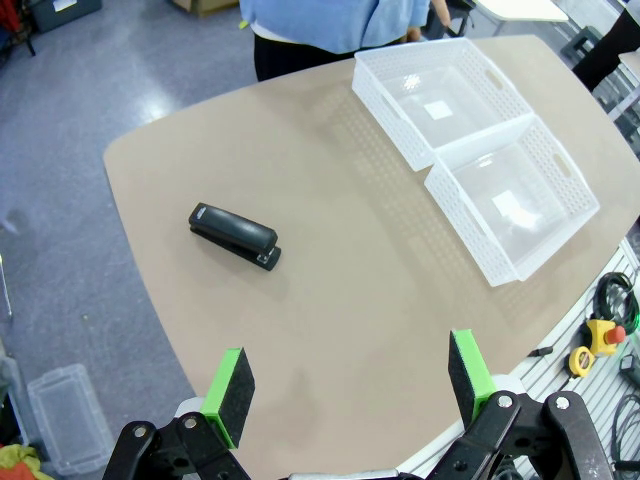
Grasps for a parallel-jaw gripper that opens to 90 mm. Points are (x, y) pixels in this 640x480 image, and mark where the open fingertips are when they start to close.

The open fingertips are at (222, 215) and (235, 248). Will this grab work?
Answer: No

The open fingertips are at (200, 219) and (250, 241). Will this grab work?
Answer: No

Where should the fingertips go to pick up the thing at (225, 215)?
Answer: [[223, 256], [240, 210]]

